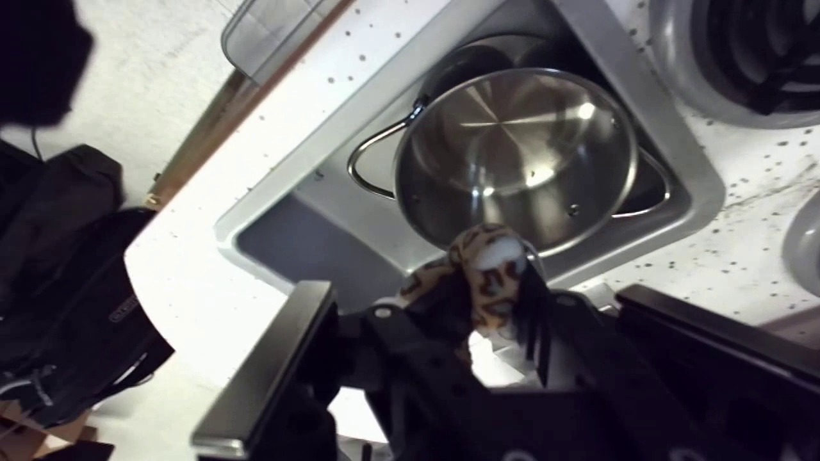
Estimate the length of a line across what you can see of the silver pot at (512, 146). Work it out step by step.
Real size ≈ 14.4 cm
Edge pixels: (357, 147), (636, 169)
Size in the image = √((636 - 357)² + (169 - 147)²) = 280 px
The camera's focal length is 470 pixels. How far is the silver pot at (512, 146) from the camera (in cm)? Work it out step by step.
Distance = focal length × real size / size in the image = 470 × 14.4 / 280 = 24.2 cm
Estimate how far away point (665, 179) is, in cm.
24.7
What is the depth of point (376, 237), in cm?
36.7
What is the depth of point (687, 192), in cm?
24.3
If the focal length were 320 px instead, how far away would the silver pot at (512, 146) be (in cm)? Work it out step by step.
Distance = focal length × real size / size in the image = 320 × 14.4 / 280 = 16.5 cm
